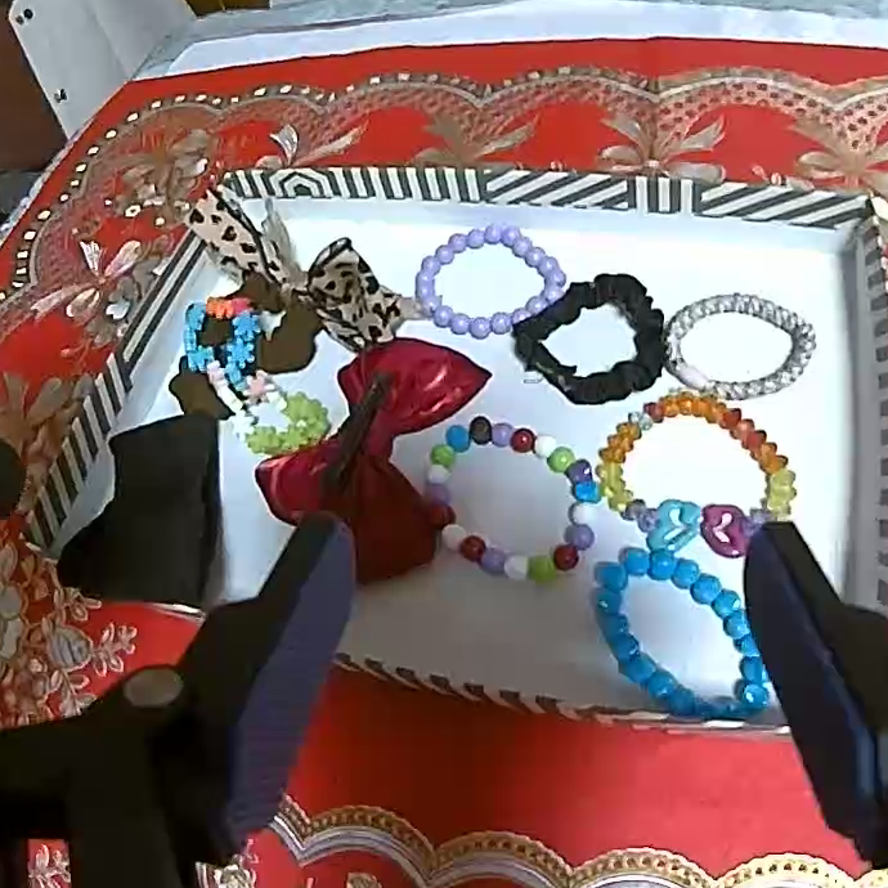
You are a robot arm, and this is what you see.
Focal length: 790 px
Question: If the photo is revealed on screen with a downward wipe, which of the red satin bow located at (380, 503) or the leopard bow located at (336, 294) shows up first?
Answer: the leopard bow

Question: An arrow drawn on the photo from the black scrunchie to the red satin bow located at (380, 503) points which way horizontally, left or right?
Answer: left

Question: If this photo were flipped vertically, which side would the black scrunchie be on, left or right?
Answer: right

